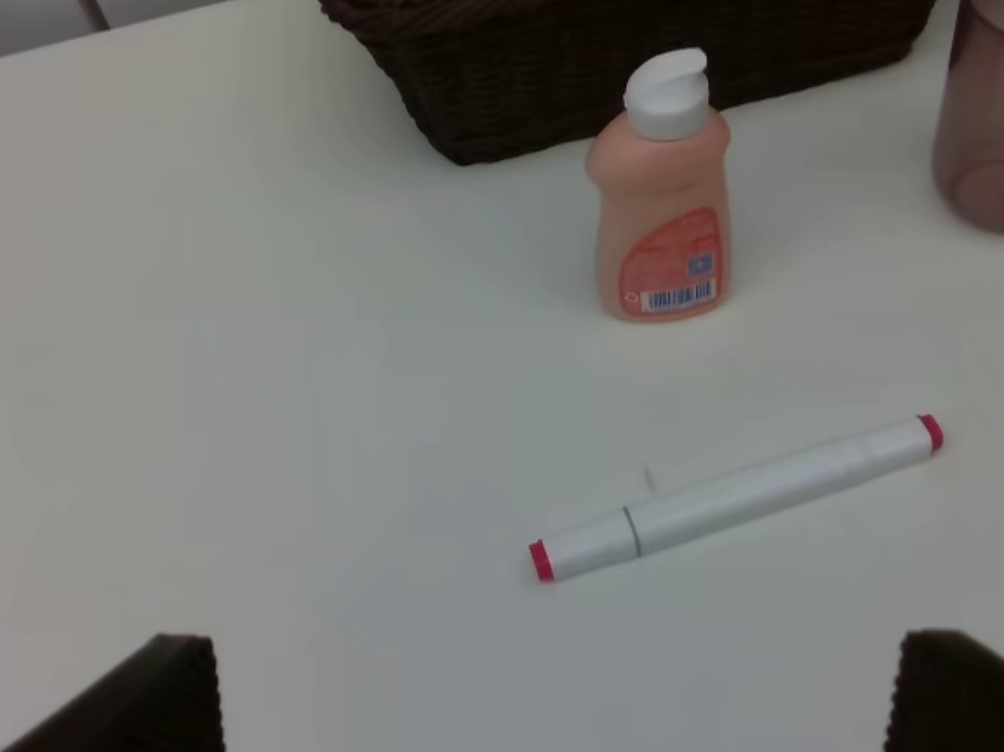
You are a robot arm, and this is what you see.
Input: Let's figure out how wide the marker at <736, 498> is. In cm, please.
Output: 1.7 cm
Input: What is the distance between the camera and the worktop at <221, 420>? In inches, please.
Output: Roughly 17.3 in.
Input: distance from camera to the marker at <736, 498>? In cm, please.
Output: About 38.3 cm.
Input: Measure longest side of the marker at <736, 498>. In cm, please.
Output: Looks like 15.6 cm.
